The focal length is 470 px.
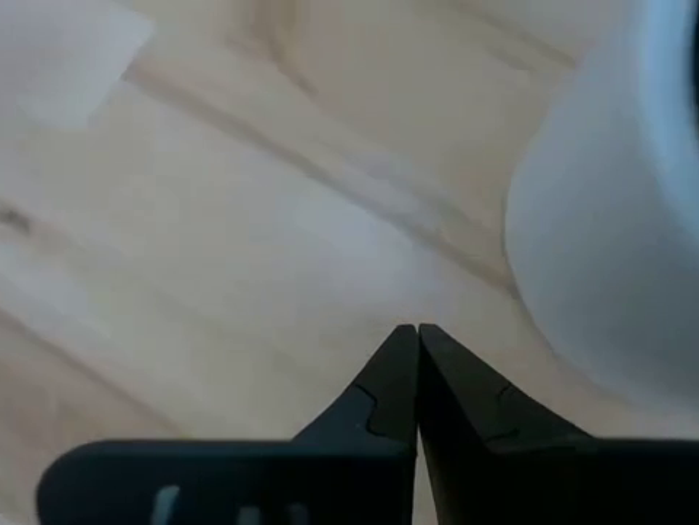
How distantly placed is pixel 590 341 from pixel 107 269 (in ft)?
0.42

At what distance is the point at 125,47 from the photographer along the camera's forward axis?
0.495 feet

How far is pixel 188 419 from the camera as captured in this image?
12.8cm

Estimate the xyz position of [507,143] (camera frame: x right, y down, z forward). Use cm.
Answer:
(4.5, -3.3, 13.2)

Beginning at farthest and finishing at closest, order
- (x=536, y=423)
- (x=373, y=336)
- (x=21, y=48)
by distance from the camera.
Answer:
(x=21, y=48)
(x=373, y=336)
(x=536, y=423)

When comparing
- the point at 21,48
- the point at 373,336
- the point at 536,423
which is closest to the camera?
the point at 536,423

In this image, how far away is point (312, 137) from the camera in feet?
0.46

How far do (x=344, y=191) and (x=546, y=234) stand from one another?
0.06 metres

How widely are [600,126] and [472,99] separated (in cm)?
6.9

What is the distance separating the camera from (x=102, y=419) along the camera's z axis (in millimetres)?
130

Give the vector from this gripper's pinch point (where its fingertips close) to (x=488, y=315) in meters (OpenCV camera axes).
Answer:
(0.021, -0.005, 0.016)

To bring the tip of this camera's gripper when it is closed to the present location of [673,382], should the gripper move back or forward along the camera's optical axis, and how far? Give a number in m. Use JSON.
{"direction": "back", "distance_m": 0.019}

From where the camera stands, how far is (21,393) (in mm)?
134

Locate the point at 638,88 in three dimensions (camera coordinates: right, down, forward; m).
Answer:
(0.037, -0.022, 0.058)

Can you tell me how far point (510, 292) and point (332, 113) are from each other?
0.07m

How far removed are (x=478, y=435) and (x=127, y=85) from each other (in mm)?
144

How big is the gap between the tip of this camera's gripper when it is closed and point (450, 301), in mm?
22

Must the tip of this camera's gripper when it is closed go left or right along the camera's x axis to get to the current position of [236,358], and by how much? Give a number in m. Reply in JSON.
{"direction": "left", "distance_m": 0.046}

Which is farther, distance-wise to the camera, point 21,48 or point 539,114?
point 21,48

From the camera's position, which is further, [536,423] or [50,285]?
[50,285]

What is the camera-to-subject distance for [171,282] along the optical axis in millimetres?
135

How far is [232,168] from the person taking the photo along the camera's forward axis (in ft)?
0.46

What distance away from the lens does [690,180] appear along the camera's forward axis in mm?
55

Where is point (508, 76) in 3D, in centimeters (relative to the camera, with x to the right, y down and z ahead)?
(4.6, -5.4, 13.5)

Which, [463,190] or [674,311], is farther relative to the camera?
[463,190]

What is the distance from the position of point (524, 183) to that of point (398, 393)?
0.07 metres

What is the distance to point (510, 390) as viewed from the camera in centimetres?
7.2
